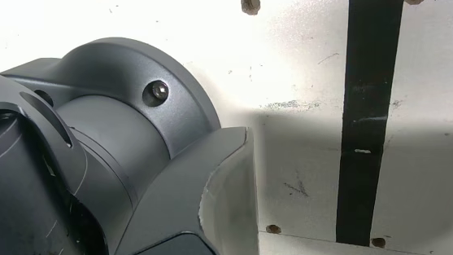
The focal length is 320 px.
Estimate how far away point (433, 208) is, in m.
0.167
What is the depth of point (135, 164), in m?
0.143
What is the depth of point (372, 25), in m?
0.127
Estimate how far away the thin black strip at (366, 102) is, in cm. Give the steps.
Physical size ≈ 2.0 cm
Edge pixels: (344, 99), (389, 105)
Size in pixels = √((389 - 344)² + (105 - 99)²) = 45 px
Distance from the camera = focal length · physical size / size in pixels = 320 · 2.0 / 45 = 14.2 cm
